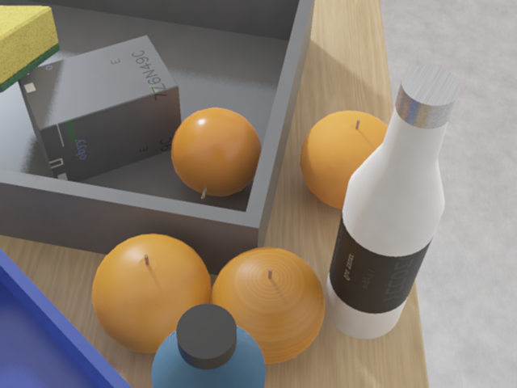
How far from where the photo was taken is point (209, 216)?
490 mm

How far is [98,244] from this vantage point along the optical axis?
21.45 inches

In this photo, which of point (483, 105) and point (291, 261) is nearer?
point (291, 261)

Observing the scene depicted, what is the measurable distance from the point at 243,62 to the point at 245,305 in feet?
1.038

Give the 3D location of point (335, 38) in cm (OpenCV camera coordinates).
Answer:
(8.1, -16.4, 72.7)

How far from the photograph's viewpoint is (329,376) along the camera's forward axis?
49.9cm

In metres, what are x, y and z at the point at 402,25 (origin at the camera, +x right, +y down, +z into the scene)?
(0.445, -0.520, 2.132)

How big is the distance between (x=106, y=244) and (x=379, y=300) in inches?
8.54

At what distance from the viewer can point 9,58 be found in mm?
536

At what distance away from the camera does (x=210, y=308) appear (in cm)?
34.9

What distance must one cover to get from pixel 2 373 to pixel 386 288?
10.86 inches

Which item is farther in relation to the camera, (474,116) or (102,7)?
(474,116)

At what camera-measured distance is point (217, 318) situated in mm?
345

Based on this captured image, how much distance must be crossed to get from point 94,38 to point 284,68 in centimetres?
23.3

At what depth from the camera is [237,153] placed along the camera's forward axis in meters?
0.539

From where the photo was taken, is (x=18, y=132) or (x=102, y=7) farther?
(x=102, y=7)

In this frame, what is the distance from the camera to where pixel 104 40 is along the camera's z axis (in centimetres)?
70.8

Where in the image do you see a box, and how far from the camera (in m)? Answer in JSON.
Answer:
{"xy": [102, 109], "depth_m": 0.546}
